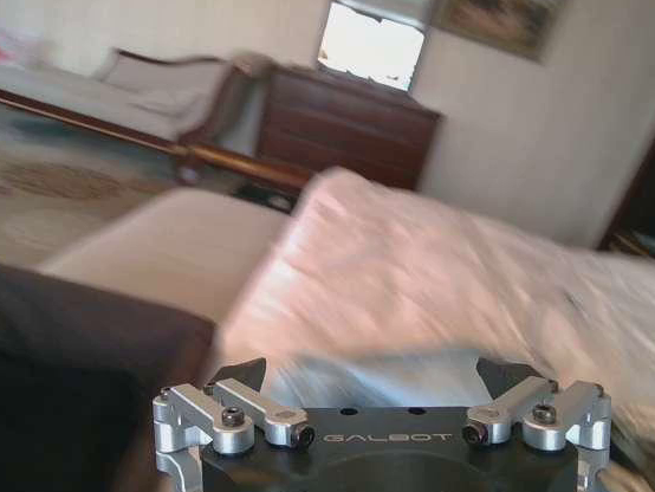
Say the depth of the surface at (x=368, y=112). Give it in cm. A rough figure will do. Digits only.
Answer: 304
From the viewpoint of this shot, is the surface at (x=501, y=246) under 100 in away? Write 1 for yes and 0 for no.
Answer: 1
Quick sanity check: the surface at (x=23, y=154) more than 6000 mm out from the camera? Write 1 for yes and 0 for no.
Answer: 0
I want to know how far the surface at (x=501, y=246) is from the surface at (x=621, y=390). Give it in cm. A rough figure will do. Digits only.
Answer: 67
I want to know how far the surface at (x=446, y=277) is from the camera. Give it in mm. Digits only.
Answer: 988
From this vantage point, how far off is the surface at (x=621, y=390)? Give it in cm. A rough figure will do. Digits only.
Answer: 72
